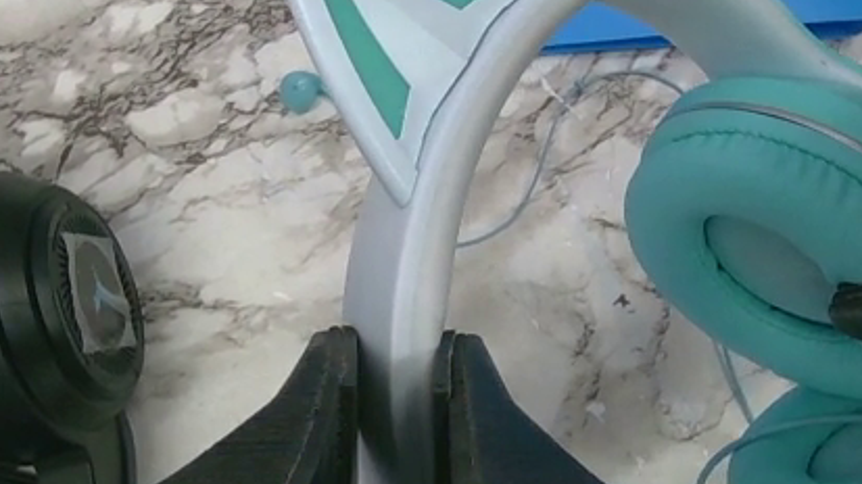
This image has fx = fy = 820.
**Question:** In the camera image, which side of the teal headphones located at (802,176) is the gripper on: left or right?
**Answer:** left

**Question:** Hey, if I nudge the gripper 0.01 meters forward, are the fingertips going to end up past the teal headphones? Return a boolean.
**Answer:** False

